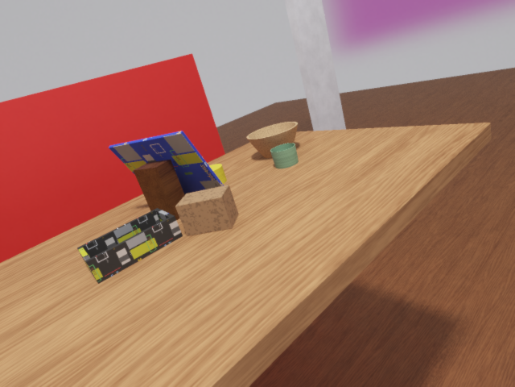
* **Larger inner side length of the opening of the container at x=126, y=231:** 10.4 centimetres
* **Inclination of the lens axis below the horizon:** 21°
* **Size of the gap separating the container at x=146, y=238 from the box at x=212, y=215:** 0.8 centimetres
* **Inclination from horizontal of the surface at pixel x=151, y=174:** 90°
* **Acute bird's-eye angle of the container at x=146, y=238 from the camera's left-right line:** 38°
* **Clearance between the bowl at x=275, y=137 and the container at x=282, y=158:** 2.1 centimetres
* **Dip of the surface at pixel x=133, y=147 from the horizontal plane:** 67°
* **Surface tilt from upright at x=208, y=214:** 0°
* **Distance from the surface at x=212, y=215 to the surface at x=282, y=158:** 20.9 centimetres
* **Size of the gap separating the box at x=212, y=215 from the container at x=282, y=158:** 16.4 centimetres
